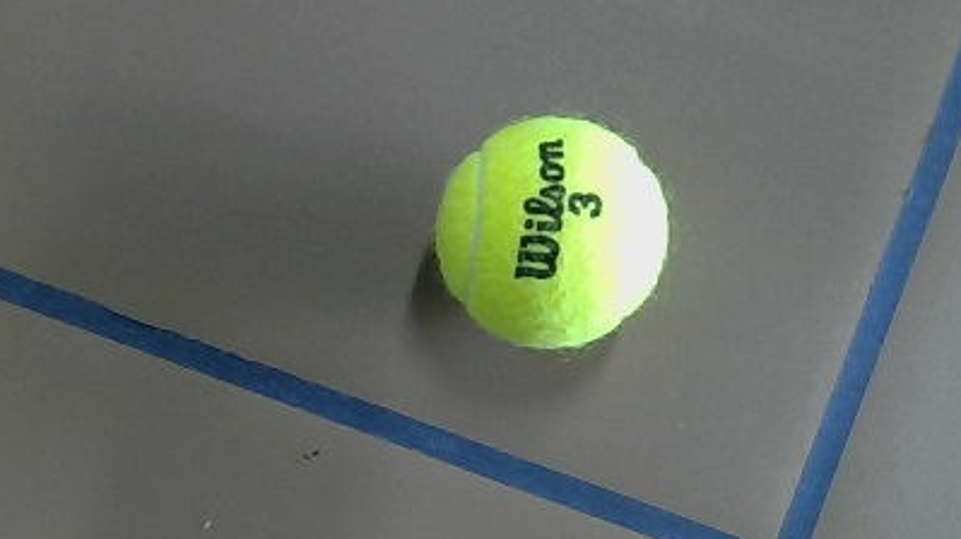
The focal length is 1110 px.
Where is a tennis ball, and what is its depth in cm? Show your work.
Position in the image: (552, 222)
Edges: (470, 313), (633, 150)
Size in the image = sqrt((633 - 470)^2 + (313 - 150)^2) = 231 px
Actual size ≈ 6.5 cm
Distance from the camera = focal length * actual size / size in the image = 1110 * 6.5 / 231 = 31.2 cm
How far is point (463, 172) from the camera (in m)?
0.324
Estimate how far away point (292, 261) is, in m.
0.368
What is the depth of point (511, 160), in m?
0.311
